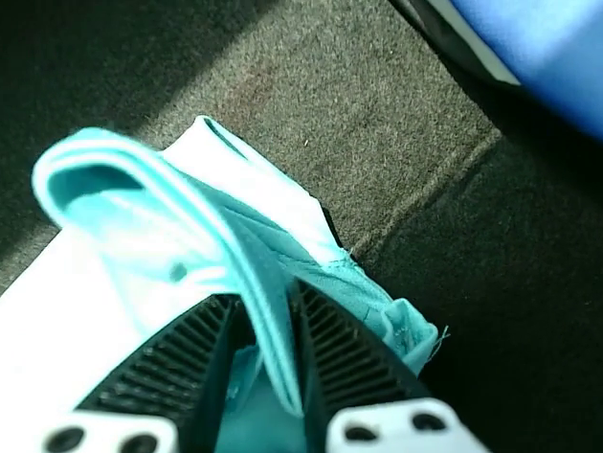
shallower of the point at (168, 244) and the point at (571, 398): point at (168, 244)
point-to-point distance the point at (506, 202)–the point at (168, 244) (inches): 5
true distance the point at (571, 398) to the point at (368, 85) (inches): 5
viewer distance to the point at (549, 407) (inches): 7
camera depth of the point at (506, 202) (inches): 6
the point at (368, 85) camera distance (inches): 6
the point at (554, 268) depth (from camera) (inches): 6
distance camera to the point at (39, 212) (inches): 6
